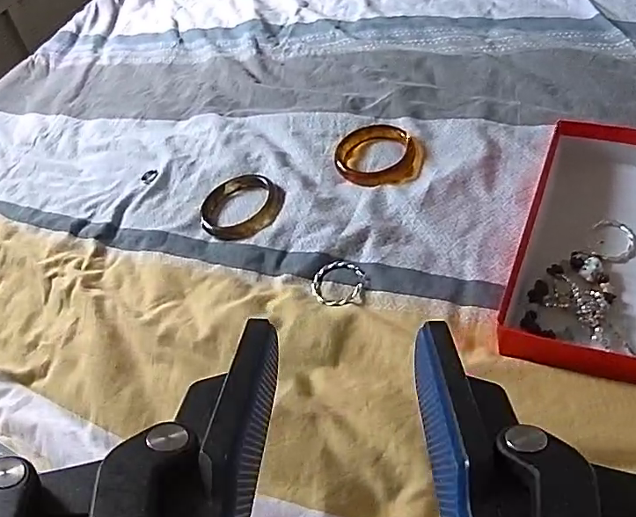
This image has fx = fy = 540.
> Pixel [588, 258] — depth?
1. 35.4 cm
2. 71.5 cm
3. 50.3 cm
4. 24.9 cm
1
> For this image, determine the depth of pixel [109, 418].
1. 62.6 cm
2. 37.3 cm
2
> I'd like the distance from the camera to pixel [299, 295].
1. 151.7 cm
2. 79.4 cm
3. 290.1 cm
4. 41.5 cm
4
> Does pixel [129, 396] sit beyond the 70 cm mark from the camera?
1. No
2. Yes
1
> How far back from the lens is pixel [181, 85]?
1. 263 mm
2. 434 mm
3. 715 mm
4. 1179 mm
3
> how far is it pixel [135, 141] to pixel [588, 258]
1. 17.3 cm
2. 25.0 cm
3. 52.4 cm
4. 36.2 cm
3
